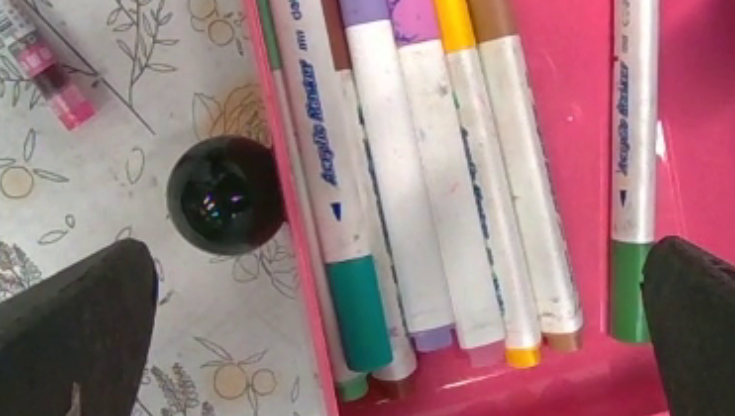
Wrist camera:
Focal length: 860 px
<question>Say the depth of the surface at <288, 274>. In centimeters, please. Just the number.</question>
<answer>28.4</answer>
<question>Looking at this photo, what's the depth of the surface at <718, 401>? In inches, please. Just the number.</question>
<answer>4.5</answer>
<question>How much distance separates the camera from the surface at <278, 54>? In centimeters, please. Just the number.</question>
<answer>22.2</answer>
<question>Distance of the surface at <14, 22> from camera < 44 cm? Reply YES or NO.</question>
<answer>YES</answer>
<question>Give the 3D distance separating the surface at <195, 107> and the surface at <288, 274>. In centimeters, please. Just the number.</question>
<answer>6.2</answer>
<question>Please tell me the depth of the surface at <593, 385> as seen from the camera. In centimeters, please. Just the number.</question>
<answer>25.2</answer>
